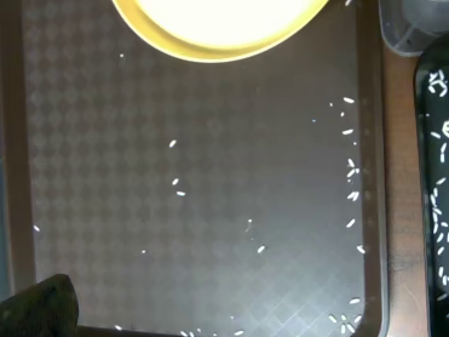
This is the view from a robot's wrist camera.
Input: Give the straight-line distance between the black tray seen at (154,249) and the tool tip.
Output: 221 mm
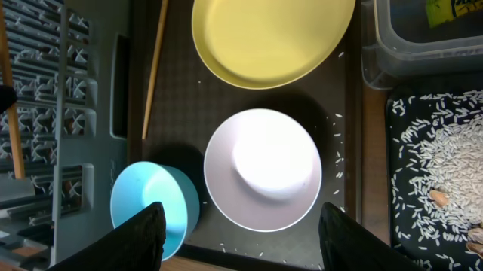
Input: Give the straight-line distance between the black tray seen at (456,83) and the tool tip.
Output: 240 mm
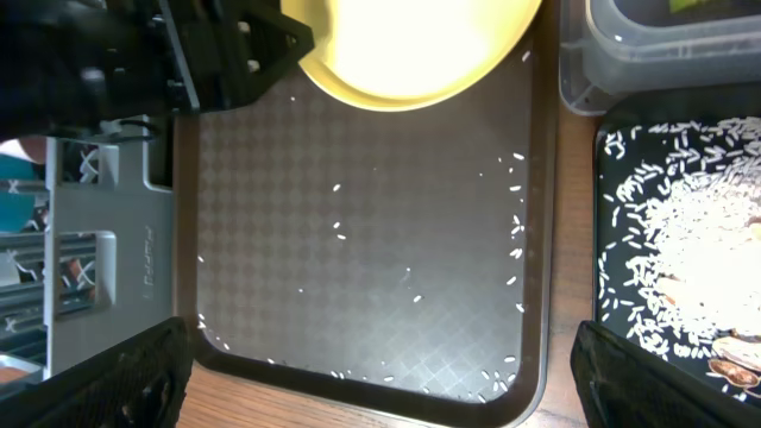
Input: Give the straight-line distance between the black tray seen at (310,309) and the tool tip.
Output: 216 mm
